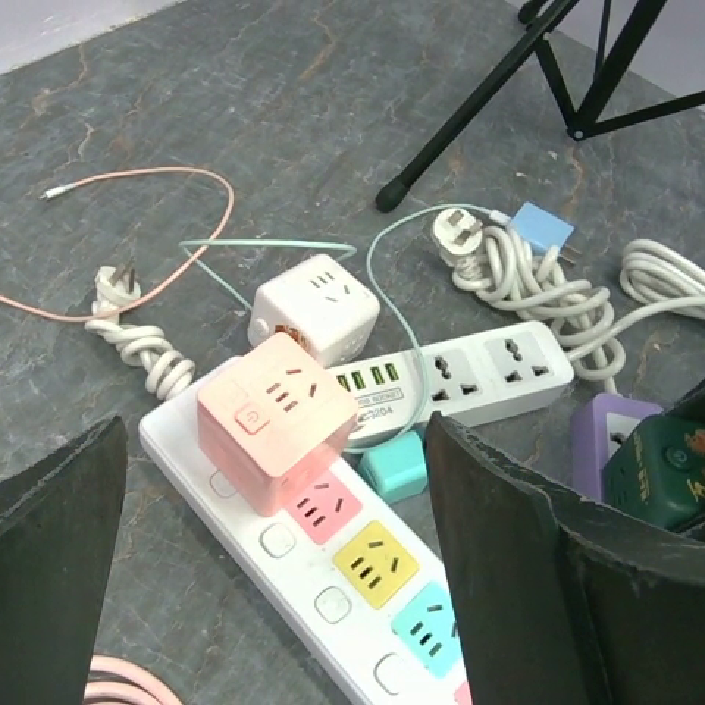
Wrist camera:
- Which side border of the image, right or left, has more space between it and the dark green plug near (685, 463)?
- Left.
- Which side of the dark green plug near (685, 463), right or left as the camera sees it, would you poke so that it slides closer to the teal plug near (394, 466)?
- Right.
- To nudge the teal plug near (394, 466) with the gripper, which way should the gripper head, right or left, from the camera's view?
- Right.
